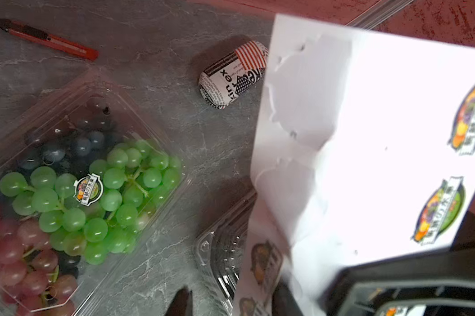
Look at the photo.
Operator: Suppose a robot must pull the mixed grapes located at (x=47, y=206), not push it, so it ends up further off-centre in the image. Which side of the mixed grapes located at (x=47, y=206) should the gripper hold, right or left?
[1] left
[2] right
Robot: [1] left
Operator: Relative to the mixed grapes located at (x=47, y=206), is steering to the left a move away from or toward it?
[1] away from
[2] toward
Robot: [2] toward
